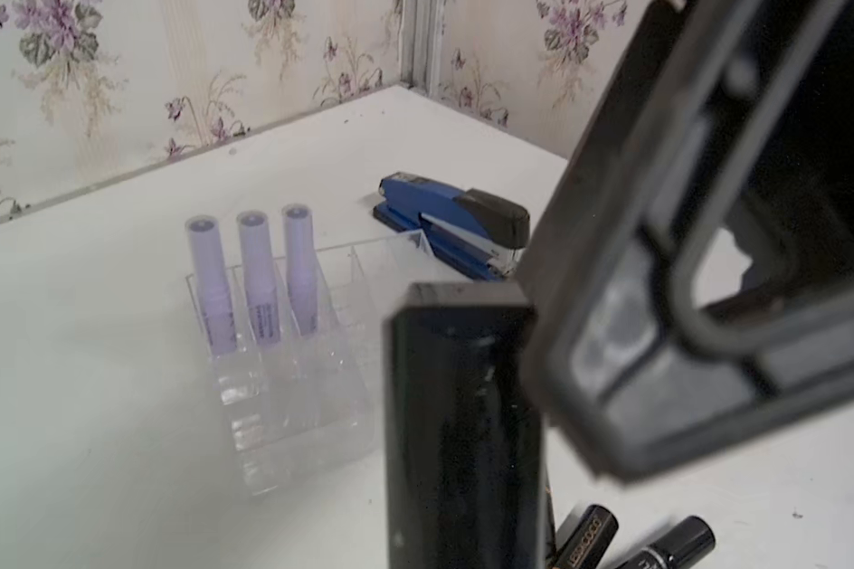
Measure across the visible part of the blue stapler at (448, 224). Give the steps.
True size ≈ 5.6 cm
Opposite edges: (436, 255), (462, 190)
Apparent size = √((462 − 436)² + (255 − 190)²) = 70 px
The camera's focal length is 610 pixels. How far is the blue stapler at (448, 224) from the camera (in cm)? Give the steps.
Distance from the camera = focal length × true size ÷ apparent size = 610 × 5.6 ÷ 70 = 48.8 cm
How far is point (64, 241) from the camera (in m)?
0.468
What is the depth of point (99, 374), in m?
0.378
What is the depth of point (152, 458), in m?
0.338
